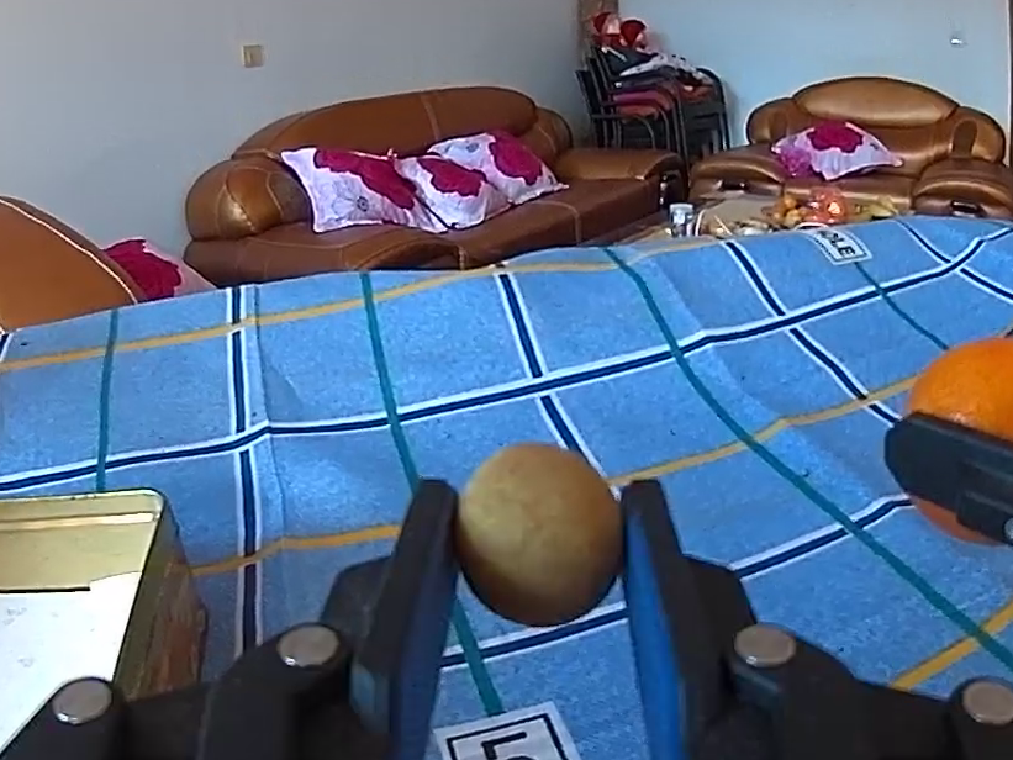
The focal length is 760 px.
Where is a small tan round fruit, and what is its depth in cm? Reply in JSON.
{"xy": [537, 548], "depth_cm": 10.3}
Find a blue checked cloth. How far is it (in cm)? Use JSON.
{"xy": [682, 358], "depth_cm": 40.4}
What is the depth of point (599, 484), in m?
0.113
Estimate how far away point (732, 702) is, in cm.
7.3
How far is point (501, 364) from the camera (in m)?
0.393
